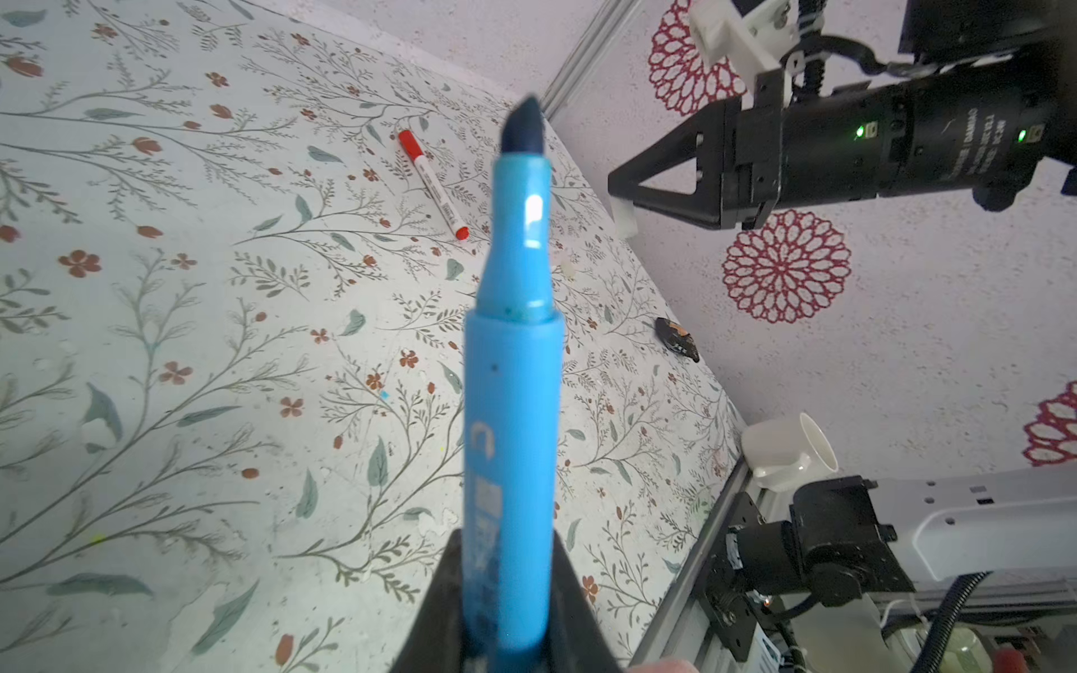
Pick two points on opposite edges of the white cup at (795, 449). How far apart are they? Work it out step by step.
Actual size ≈ 11.6 cm
Opposite edges: (748, 465), (826, 439)
Size in the image = sqrt((826 - 748)^2 + (465 - 439)^2) = 82 px
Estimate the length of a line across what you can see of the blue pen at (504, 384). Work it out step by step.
Actual size ≈ 1.4 cm
Opposite edges: (464, 384), (560, 385)
Size in the image = sqrt((560 - 464)^2 + (385 - 384)^2) = 96 px
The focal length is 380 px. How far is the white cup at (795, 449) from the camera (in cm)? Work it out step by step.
Distance = focal length * actual size / size in the image = 380 * 11.6 / 82 = 53.8 cm
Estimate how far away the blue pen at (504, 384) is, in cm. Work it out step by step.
Distance = focal length * actual size / size in the image = 380 * 1.4 / 96 = 5.5 cm
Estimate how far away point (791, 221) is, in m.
0.595
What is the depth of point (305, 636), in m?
0.195
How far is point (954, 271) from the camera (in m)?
0.487
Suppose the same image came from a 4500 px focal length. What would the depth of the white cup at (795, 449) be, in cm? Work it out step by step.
Distance = focal length * actual size / size in the image = 4500 * 11.6 / 82 = 636.6 cm
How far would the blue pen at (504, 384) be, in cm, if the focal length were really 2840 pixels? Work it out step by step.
Distance = focal length * actual size / size in the image = 2840 * 1.4 / 96 = 41.4 cm
